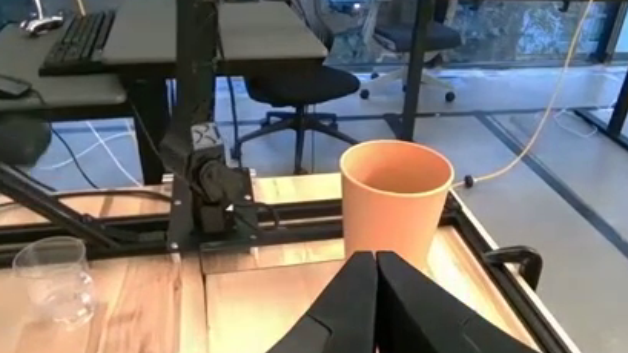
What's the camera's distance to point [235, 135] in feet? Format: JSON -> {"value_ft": 8.6}
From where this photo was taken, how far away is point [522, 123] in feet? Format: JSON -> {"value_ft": 10.9}
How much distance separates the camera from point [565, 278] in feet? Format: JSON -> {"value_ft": 6.5}
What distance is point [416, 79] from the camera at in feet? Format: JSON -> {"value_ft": 9.3}
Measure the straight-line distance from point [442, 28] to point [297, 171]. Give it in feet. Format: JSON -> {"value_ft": 5.1}
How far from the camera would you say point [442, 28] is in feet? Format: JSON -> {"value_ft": 10.9}
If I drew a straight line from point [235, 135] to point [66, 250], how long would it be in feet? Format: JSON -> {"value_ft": 6.8}
